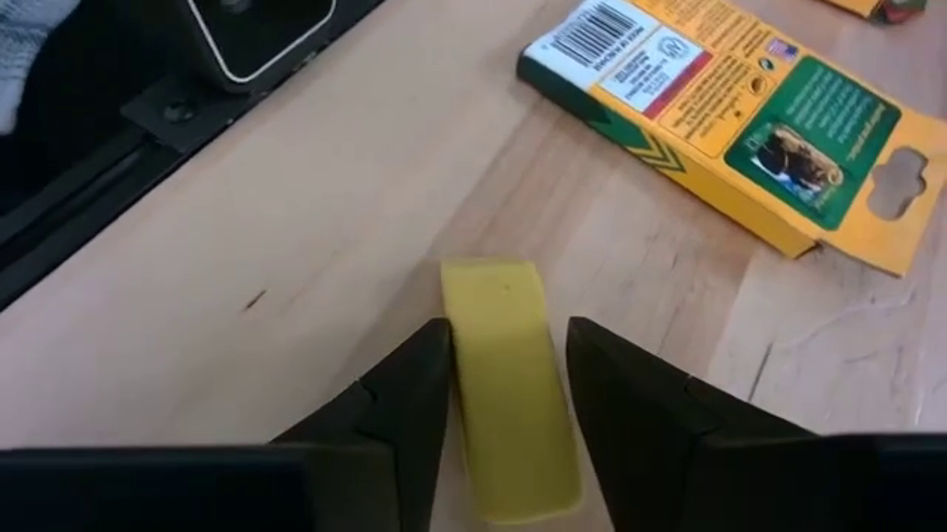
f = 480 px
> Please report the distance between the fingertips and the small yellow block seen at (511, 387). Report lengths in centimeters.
1.2
